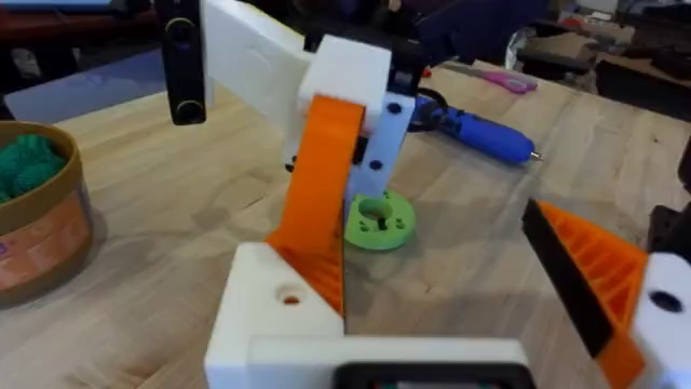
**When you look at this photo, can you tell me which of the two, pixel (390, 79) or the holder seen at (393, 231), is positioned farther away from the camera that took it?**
The holder seen at (393, 231) is further.

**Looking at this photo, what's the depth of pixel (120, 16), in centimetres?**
It's 125cm away.

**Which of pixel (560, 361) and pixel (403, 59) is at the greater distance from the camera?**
That would be pixel (560, 361).

